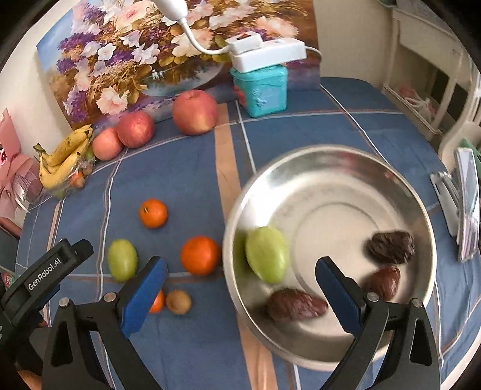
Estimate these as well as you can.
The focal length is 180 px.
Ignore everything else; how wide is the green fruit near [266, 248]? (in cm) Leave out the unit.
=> 4
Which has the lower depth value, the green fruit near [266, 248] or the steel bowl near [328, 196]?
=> green fruit
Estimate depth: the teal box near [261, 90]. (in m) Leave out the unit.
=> 0.24
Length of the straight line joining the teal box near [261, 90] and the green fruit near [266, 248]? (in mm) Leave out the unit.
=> 235
